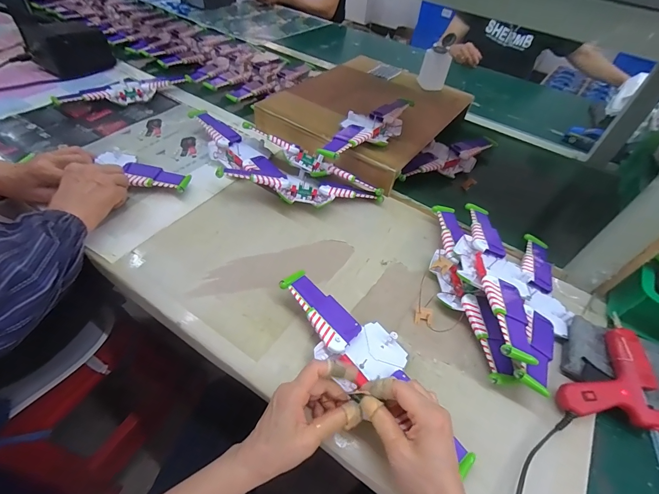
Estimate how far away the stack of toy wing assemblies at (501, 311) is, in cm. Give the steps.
Edge pixels: (467, 203), (543, 396)
Real size ~ 30.4 cm
Size in pixels = sqrt((543 - 467)**2 + (396 - 203)**2) = 207 px
Focal length ~ 330 px
Distance = focal length * real size / size in pixels = 330 * 30.4 / 207 = 48.5 cm
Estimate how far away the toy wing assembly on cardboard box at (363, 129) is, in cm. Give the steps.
Edge pixels: (317, 153), (410, 103)
Real size ~ 21.0 cm
Size in pixels = sqrt((410 - 317)**2 + (153 - 103)**2) = 106 px
Distance = focal length * real size / size in pixels = 330 * 21.0 / 106 = 65.4 cm
